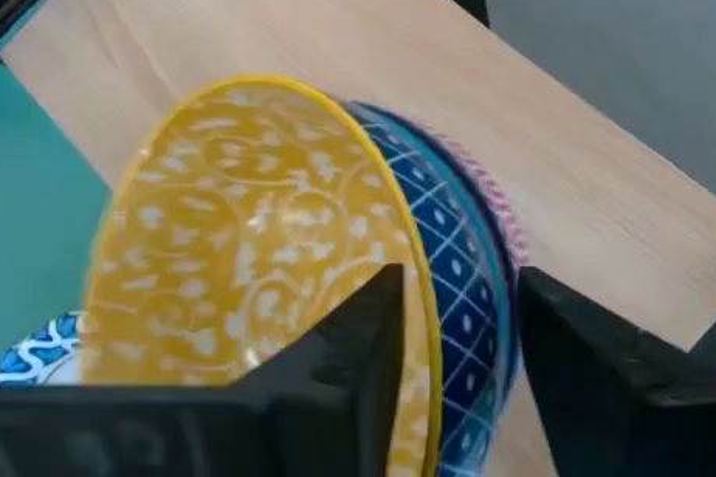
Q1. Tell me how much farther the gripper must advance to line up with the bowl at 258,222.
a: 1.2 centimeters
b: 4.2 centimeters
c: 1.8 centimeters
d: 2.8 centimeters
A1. b

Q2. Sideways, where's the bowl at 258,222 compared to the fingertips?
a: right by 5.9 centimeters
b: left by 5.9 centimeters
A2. b

